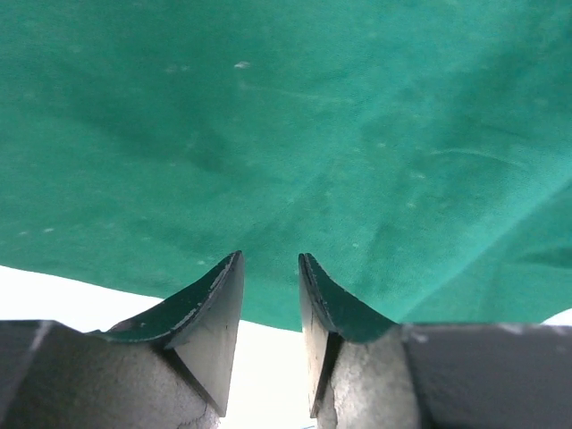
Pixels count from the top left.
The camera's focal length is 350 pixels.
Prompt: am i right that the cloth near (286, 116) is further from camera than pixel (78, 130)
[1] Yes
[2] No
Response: 1

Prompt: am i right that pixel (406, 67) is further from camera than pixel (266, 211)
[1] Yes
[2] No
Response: 2

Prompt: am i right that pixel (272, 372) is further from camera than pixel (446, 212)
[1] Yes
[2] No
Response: 1

